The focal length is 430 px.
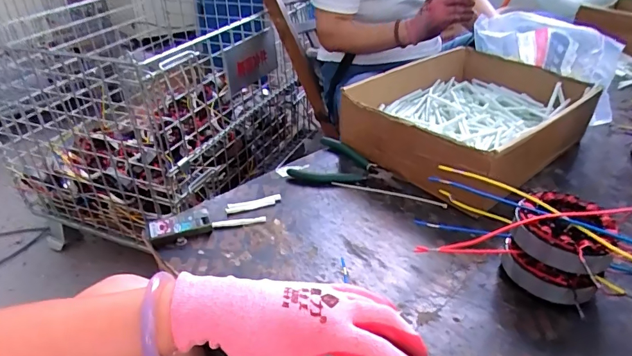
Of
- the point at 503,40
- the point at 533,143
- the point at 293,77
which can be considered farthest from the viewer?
the point at 293,77

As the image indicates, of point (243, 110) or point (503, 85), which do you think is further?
point (243, 110)

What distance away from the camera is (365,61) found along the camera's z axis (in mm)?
1034

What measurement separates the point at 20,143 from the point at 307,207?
1011 millimetres

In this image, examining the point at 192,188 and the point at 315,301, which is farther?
the point at 192,188

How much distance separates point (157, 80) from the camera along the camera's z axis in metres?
0.885

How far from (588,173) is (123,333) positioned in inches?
24.07

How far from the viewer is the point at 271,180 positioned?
0.580m

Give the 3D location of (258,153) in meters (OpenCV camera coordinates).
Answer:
(-0.182, -0.076, 1.367)

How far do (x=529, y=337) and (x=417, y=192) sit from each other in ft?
0.706

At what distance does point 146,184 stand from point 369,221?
2.395 feet

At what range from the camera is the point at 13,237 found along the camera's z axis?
1339 mm

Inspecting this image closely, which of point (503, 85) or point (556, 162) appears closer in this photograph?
point (556, 162)

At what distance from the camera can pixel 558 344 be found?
0.378 meters

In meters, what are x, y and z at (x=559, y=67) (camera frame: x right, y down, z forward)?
(0.403, -0.183, 0.717)

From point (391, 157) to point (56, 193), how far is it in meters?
1.028

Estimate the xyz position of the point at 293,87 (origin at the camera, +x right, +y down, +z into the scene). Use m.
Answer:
(-0.073, -0.301, 1.434)

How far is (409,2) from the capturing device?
1044 millimetres

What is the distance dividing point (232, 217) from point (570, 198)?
36.3 centimetres

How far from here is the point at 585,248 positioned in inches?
14.37

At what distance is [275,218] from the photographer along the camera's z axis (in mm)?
510

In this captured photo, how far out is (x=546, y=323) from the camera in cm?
39.7

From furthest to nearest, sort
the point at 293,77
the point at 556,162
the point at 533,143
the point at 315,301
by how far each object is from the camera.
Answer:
the point at 293,77 > the point at 556,162 > the point at 533,143 > the point at 315,301
